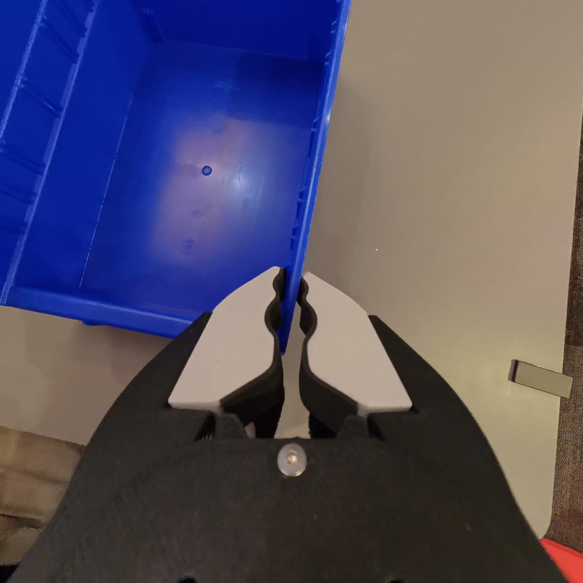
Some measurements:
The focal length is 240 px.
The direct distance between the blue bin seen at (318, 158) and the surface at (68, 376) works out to 27.2 cm.
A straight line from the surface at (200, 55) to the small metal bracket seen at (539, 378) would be 42.3 cm long.
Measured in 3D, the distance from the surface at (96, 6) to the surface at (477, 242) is 36.4 cm.
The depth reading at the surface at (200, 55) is 24.0 cm.
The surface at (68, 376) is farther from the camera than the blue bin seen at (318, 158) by 9.1 cm.
